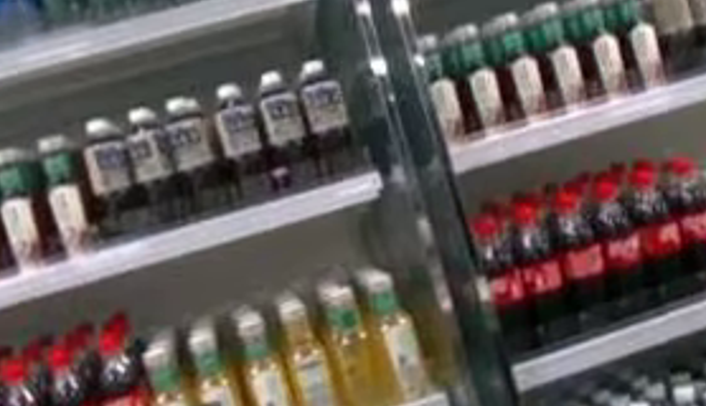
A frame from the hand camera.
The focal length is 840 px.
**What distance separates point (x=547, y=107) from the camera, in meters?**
1.42 m

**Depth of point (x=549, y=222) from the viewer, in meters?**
1.41 m

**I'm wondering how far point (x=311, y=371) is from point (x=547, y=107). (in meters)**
0.59 m

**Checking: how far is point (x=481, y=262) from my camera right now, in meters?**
1.35 m

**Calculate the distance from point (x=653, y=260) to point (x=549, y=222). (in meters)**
0.18 m

